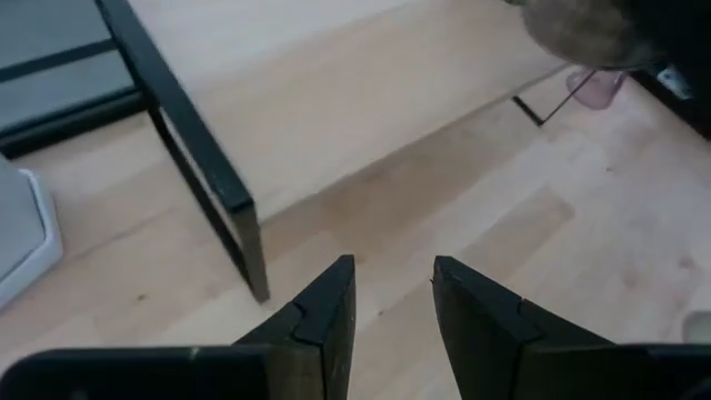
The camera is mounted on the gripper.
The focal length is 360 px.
the spot at pixel (358, 18) depth value (millimetres):
266
distance the spot at pixel (521, 191) to the spot at pixel (199, 220) (millimetres):
342
depth of the spot at pixel (160, 123) (millimetres):
340
depth to the spot at pixel (521, 191) (millimetres):
407
distance from the spot at pixel (358, 18) to the spot at pixel (473, 242) (millimetres):
237
foreground pick, the spot at pixel (264, 329) vs the spot at pixel (526, 202):
spot at pixel (264, 329)
